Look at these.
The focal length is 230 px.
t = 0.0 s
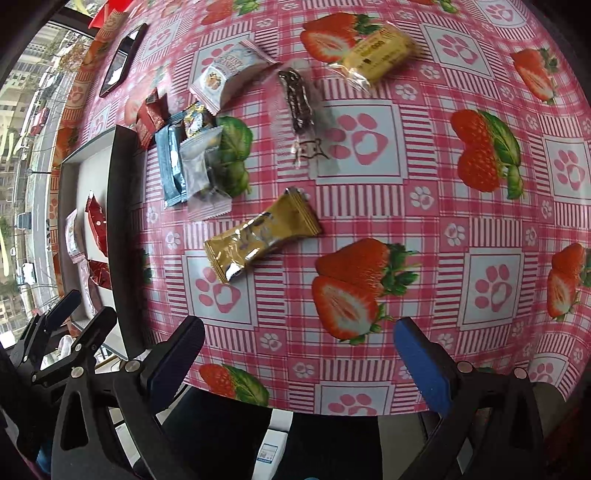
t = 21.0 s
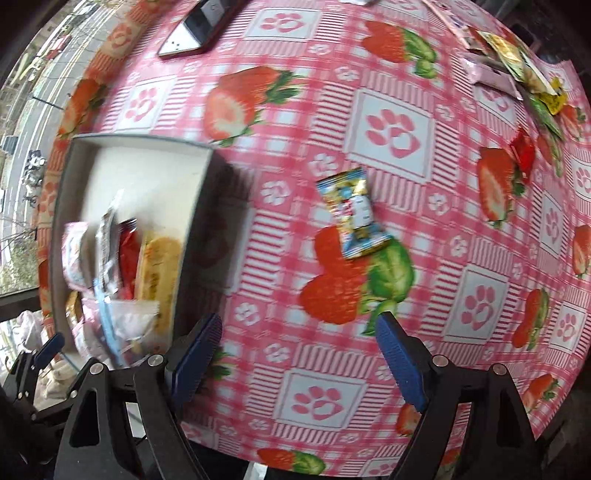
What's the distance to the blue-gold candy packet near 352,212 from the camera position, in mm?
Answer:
188 mm
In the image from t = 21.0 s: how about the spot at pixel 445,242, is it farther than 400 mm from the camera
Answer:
no
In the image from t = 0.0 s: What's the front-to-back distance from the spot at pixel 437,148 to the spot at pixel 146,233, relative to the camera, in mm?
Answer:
66 mm
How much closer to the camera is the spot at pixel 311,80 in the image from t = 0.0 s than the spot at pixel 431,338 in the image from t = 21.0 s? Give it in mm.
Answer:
35 mm
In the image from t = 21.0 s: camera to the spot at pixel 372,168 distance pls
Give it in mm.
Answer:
185 mm
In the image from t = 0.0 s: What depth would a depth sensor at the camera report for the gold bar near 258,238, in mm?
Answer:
169 mm
